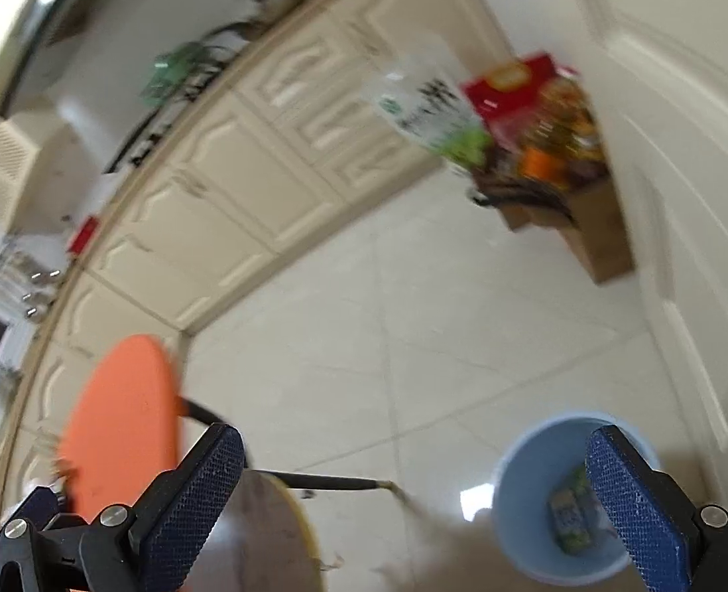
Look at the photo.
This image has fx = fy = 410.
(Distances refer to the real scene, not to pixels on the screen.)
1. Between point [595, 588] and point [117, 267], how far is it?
217.7 centimetres
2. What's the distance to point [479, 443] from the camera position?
86.7 centimetres
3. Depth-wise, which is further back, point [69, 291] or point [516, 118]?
Point [69, 291]
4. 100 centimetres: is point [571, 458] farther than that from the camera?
Nope
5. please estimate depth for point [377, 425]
107.5 centimetres
